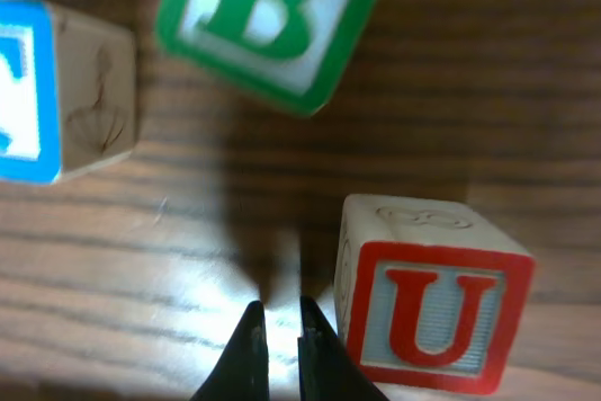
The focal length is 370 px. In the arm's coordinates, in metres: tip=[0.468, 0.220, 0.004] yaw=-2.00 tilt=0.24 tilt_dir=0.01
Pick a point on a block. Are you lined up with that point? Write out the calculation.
Block: at (433, 276)
Going straight down, the gripper lands at: (274, 311)
Offset right in the picture ≈ 0.031 m
Offset up in the picture ≈ 0.026 m
Picture right, in the arm's axes = (cos(yaw), sin(yaw)) = (cos(-2.00), sin(-2.00)) = (-0.416, -0.909)
Picture up, in the arm's axes = (-sin(yaw), cos(yaw)) = (0.909, -0.416)
Move = offset right × picture right + offset up × picture up = 0.031 × (-0.416, -0.909) + 0.026 × (0.909, -0.416) = (0.011, -0.039) m
Target = tip + move = (0.468, 0.220) + (0.011, -0.039) = (0.479, 0.181) m
Length of the move = √(0.011² + (-0.039)²) = 0.041 m
Lined up (within 0.02 m)? 0.041 ≥ 0.02, so no
